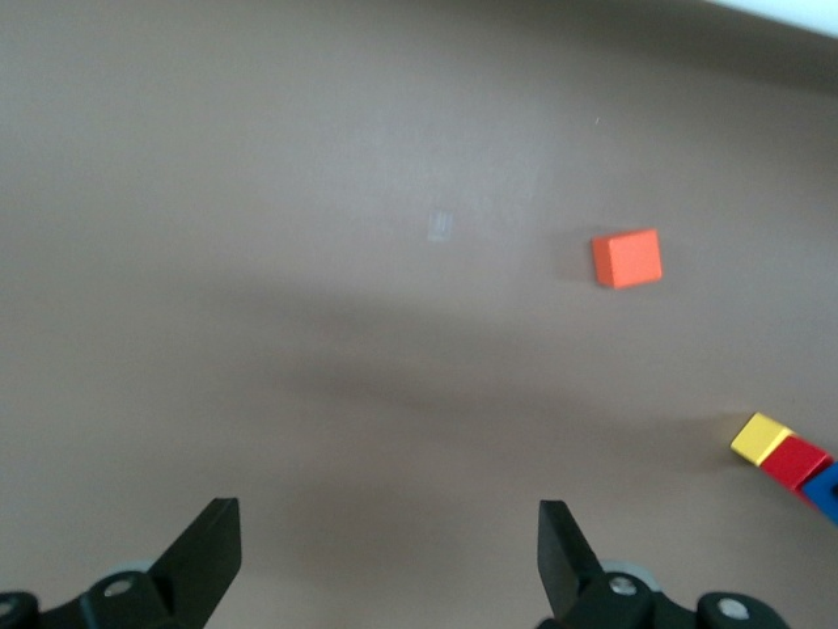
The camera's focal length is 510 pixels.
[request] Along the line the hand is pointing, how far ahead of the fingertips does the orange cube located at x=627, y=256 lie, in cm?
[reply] 35 cm
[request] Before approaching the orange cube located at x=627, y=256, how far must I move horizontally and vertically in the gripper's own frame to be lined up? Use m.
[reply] 0.21 m right, 0.10 m up
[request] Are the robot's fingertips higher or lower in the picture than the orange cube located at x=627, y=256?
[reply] lower
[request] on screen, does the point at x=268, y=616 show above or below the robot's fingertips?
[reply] below
